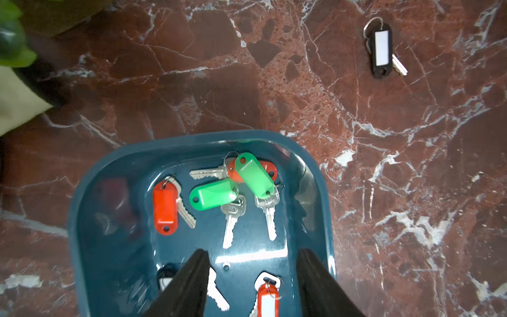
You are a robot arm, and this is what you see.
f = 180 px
Prompt: If the green-tagged key located at (x=256, y=177) were turned to face the white label located at (x=381, y=35), would it be facing to the left or right in the photo?
Response: right

Prompt: Sweeping a vertical line from the image's left edge toward its right, would it reach the white label located at (x=381, y=35) before the green-tagged key located at (x=256, y=177)?
Response: no

